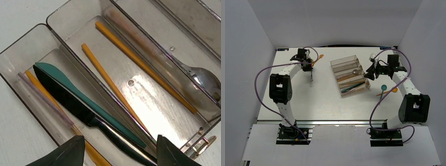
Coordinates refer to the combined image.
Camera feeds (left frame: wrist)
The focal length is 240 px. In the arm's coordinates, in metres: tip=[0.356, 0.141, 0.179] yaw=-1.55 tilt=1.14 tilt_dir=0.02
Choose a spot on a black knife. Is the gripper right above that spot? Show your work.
Black knife: pixel (118, 139)
Where the gripper would land: (123, 160)
Gap right in the picture ≈ -0.006 m
Gap up in the picture ≈ 0.025 m
Picture right, in the arm's axes = (cos(yaw), sin(yaw)) = (cos(-1.55), sin(-1.55)) = (0.021, -1.000)
Picture up, in the arm's axes = (-sin(yaw), cos(yaw)) = (1.000, 0.021)
Move = gap right × picture right + gap up × picture up = -0.006 × (0.021, -1.000) + 0.025 × (1.000, 0.021) = (0.025, 0.007) m
New position = tip + move = (0.356, 0.141) + (0.025, 0.007) = (0.381, 0.148) m
Length of the move = √(0.025² + 0.007²) = 0.026 m
Lined up (within 0.02 m)? 0.026 ≥ 0.02, so no
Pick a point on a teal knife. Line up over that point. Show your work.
Teal knife: pixel (87, 102)
Where the gripper would land: (123, 160)
Gap right in the picture ≈ -0.048 m
Gap up in the picture ≈ 0.074 m
Picture right, in the arm's axes = (cos(yaw), sin(yaw)) = (cos(-1.55), sin(-1.55)) = (0.021, -1.000)
Picture up, in the arm's axes = (-sin(yaw), cos(yaw)) = (1.000, 0.021)
Move = gap right × picture right + gap up × picture up = -0.048 × (0.021, -1.000) + 0.074 × (1.000, 0.021) = (0.073, 0.050) m
New position = tip + move = (0.356, 0.141) + (0.073, 0.050) = (0.429, 0.191) m
Length of the move = √(0.073² + 0.050²) = 0.088 m
Lined up to begin with (within 0.02 m)? 0.088 ≥ 0.02, so no
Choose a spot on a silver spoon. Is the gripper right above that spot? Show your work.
Silver spoon: pixel (207, 81)
Where the gripper would land: (123, 160)
Gap right in the picture ≈ 0.112 m
Gap up in the picture ≈ 0.106 m
Picture right, in the arm's axes = (cos(yaw), sin(yaw)) = (cos(-1.55), sin(-1.55)) = (0.021, -1.000)
Picture up, in the arm's axes = (-sin(yaw), cos(yaw)) = (1.000, 0.021)
Move = gap right × picture right + gap up × picture up = 0.112 × (0.021, -1.000) + 0.106 × (1.000, 0.021) = (0.108, -0.110) m
New position = tip + move = (0.356, 0.141) + (0.108, -0.110) = (0.464, 0.031) m
Length of the move = √(0.108² + (-0.110)²) = 0.154 m
Lined up (within 0.02 m)? 0.154 ≥ 0.02, so no
